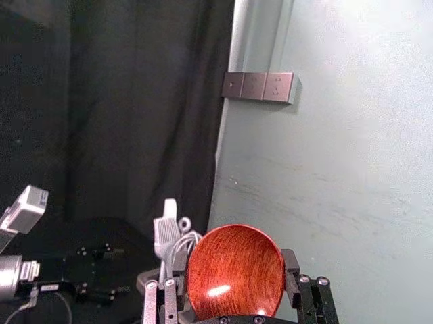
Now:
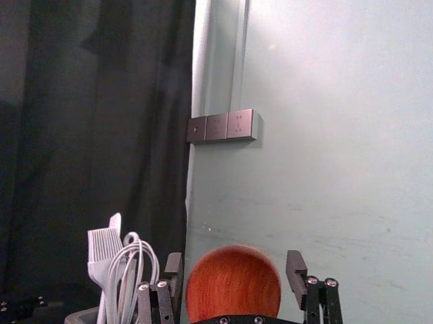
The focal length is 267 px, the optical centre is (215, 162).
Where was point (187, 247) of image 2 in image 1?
[213, 196]
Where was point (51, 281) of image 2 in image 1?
[100, 213]
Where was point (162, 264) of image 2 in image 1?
[191, 207]
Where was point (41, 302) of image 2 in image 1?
[108, 248]
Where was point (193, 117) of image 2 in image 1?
[230, 71]
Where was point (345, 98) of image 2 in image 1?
[395, 76]
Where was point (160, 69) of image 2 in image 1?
[201, 16]
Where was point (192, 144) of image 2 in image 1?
[226, 99]
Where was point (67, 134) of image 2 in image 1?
[110, 85]
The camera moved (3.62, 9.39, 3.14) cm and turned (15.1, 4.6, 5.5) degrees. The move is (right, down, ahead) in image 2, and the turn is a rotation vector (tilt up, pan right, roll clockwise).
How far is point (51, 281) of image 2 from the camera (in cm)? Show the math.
Match in image 1: (100, 213)
Lens distortion: small
Corrected for the turn = (100, 213) rotated by (-15.1, -4.6, -5.5) degrees = (70, 310)
Shift in y = 310 - 281 = 29 px
Pixels from centre = 310 - 162 = 148 px
Depth = (focal length * move down - pixels from centre * move ahead) / shift = (267 * 9.39 - 148 * 3.14) / 29 = (2507.13 - 464.72) / 29 = 2042.41 / 29 = 70.4 cm
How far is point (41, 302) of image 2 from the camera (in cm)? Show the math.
Match in image 1: (108, 248)
Lens distortion: small
Corrected for the turn = (108, 248) rotated by (-15.1, -4.6, -5.5) degrees = (79, 354)
Shift in y = 354 - 302 = 52 px
Pixels from centre = 354 - 162 = 192 px
Depth = (focal length * move down - pixels from centre * move ahead) / shift = (267 * 9.39 - 192 * 3.14) / 52 = (2507.13 - 602.88) / 52 = 1904.25 / 52 = 36.6 cm
